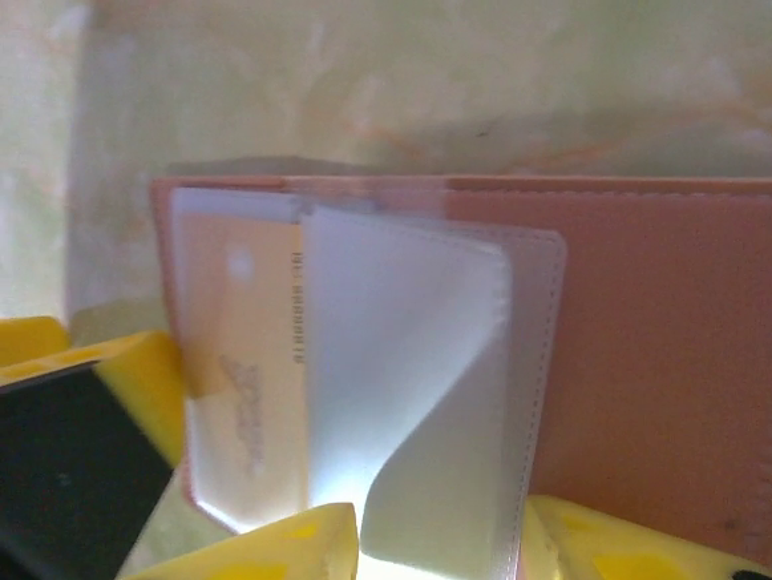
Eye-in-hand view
Q1. Imagine showing someone this image flipped left-to-right; which object would they see farther left, the tan credit card at (x=241, y=361) or the bent sleeve leaf at (x=425, y=401)?
[A] the tan credit card
[B] the bent sleeve leaf
A1. B

Q2. If arms enter from the left and right edges of the photo and the nearer arm always does the grasp, should the right arm take the tan credit card at (x=241, y=361)?
[A] yes
[B] no
A2. B

